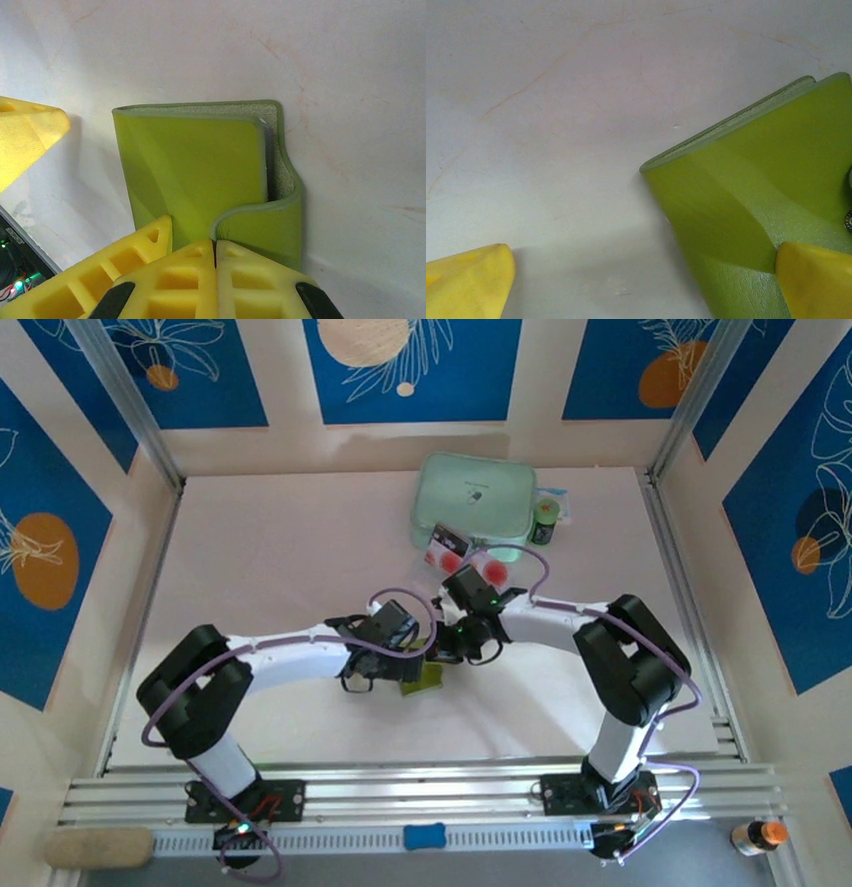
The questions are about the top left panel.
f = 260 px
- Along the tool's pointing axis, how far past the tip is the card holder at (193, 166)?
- about 16 millimetres
